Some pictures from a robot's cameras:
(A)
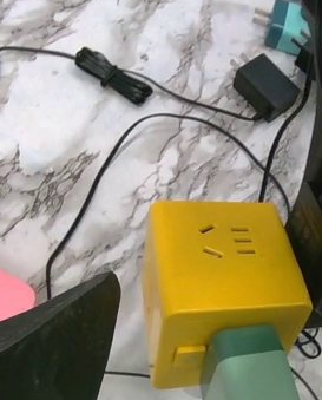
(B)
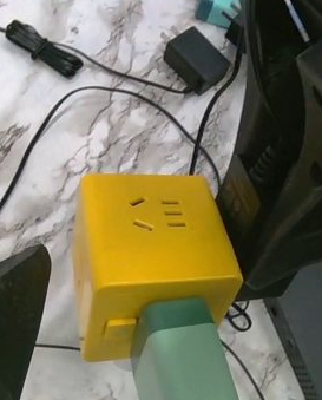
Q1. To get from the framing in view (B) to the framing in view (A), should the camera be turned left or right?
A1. Left.

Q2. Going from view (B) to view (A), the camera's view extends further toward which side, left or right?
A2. Left.

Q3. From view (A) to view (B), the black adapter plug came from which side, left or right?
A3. Right.

